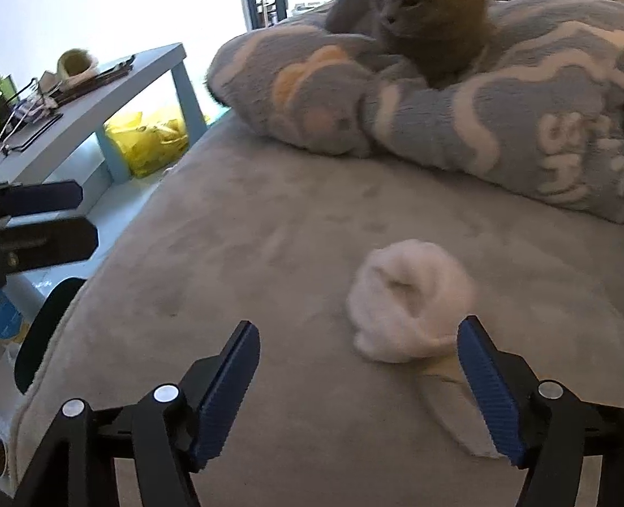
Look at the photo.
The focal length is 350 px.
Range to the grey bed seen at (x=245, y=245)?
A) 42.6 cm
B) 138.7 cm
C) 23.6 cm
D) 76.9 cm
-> C
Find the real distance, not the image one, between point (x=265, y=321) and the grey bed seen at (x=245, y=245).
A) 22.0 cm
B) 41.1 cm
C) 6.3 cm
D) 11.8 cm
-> C
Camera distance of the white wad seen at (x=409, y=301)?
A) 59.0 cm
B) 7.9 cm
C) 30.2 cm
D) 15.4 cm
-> D
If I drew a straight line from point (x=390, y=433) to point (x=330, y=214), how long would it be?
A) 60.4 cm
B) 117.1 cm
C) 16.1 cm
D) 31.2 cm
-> C
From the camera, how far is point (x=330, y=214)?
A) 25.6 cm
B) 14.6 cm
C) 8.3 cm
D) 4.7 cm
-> A
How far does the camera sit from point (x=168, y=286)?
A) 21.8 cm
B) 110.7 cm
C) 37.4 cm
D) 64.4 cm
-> A
